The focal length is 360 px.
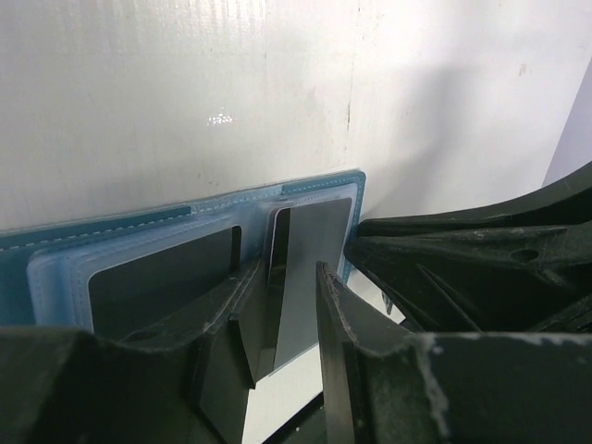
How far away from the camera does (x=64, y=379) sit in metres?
0.03

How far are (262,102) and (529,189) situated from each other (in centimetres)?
50.8

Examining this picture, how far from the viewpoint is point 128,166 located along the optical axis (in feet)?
0.33

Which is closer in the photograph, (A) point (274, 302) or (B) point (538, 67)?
(A) point (274, 302)

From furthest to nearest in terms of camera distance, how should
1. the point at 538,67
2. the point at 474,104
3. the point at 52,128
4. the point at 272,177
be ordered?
the point at 538,67, the point at 474,104, the point at 272,177, the point at 52,128

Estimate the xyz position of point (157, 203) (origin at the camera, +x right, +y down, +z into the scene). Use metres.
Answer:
(-0.044, -0.007, 0.112)

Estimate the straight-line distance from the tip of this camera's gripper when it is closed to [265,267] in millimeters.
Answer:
9

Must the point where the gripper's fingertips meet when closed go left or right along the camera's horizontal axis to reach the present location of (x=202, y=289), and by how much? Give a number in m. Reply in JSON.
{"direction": "left", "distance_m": 0.030}

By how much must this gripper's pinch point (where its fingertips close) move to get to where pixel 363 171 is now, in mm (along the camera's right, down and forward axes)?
(37, -44, 37)

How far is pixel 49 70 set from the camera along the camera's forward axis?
0.08 metres

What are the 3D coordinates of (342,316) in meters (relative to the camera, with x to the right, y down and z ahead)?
(0.010, 0.022, 0.086)

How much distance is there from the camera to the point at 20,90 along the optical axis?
0.259ft

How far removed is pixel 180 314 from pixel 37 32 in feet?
0.23

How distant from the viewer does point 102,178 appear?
98 millimetres

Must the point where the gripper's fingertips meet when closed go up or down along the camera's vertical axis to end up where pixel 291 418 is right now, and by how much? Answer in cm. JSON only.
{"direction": "down", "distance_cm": 11.4}

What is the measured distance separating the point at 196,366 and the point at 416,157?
198 millimetres

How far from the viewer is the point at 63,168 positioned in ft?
0.30

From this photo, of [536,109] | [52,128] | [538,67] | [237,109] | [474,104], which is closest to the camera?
[52,128]

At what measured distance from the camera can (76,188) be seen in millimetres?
94

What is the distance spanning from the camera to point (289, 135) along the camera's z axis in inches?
5.53

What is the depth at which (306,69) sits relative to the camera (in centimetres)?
13.5

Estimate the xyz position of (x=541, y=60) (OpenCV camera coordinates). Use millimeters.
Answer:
(222, -152, 329)

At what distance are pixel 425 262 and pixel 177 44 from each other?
135 millimetres

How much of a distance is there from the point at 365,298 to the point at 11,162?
210 mm

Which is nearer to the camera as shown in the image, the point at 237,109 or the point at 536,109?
the point at 237,109

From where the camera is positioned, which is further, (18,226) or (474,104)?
(474,104)
